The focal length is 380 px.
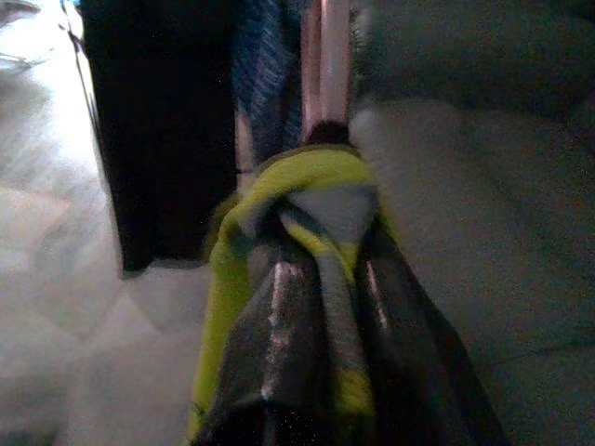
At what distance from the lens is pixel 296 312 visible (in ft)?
0.20

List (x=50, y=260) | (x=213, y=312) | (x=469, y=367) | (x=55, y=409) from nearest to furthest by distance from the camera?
(x=469, y=367) < (x=213, y=312) < (x=55, y=409) < (x=50, y=260)

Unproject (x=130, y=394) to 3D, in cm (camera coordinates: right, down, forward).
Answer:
(-36.1, 37.8, 80.7)

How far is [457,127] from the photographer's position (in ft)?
2.71

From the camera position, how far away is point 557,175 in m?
0.80

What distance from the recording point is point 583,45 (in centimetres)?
85.1

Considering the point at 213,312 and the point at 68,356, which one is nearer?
the point at 213,312

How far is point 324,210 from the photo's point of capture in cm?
7.5

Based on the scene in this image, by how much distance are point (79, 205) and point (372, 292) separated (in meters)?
1.33

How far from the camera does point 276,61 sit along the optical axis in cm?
53.3

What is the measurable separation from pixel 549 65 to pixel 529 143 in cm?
20.1

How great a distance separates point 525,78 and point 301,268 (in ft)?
3.36

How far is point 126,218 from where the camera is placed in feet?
1.89

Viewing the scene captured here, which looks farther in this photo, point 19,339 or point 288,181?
point 19,339

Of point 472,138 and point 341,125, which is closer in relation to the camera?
point 341,125

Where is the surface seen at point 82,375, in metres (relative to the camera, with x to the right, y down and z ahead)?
(-0.476, 0.346, 0.824)

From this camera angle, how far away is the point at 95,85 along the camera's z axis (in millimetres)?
480

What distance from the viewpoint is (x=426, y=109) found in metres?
0.85

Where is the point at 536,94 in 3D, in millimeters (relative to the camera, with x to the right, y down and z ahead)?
(571, -299, 889)

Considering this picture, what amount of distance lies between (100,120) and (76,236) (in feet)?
2.41

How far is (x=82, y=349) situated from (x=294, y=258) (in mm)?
979

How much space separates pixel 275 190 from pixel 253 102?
0.55 meters

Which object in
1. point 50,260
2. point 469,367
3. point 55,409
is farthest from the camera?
point 50,260
